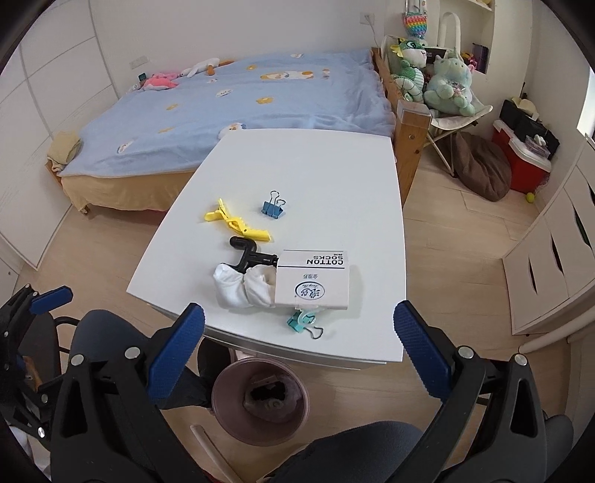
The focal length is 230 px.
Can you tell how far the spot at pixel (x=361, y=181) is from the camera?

The distance from the camera to the spot at pixel (x=361, y=181) is 12.6 in.

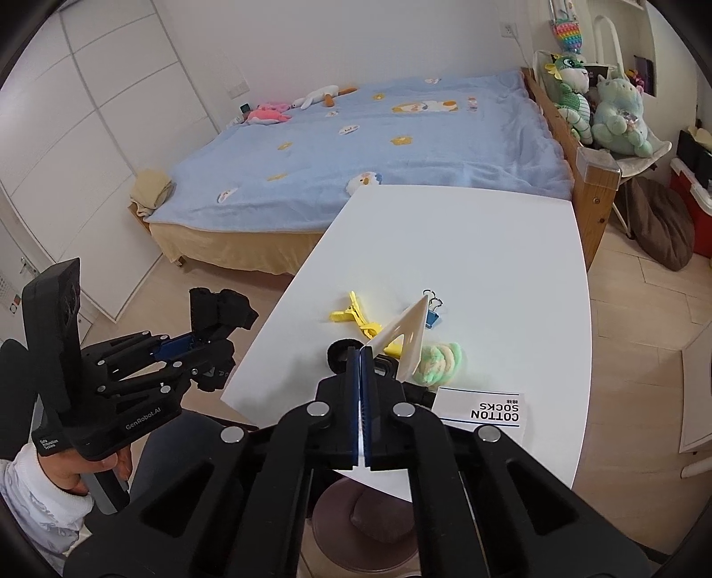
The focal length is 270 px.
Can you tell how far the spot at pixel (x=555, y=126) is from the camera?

The distance from the camera to the spot at pixel (x=555, y=126) is 17.5 in.

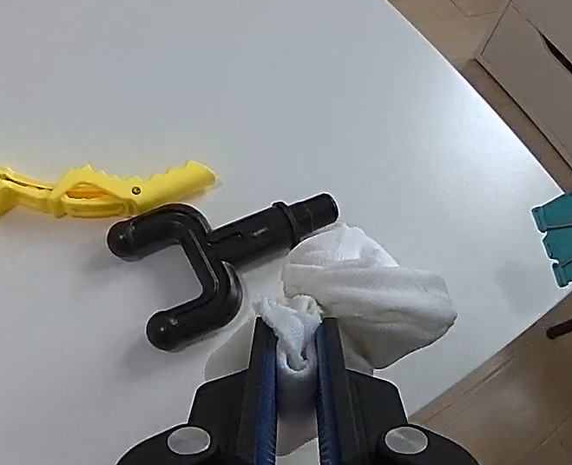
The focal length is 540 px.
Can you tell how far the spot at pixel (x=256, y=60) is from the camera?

The distance from the camera to the spot at pixel (x=256, y=60) is 10.0 in.

